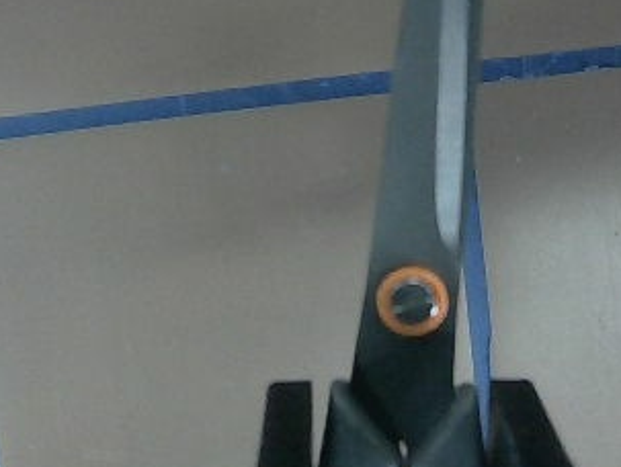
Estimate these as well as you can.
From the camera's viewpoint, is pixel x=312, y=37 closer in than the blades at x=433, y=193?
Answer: no
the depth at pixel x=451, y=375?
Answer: 13.7 centimetres
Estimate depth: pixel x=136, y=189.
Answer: 43.2 centimetres
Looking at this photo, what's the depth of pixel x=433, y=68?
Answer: 13.4 centimetres
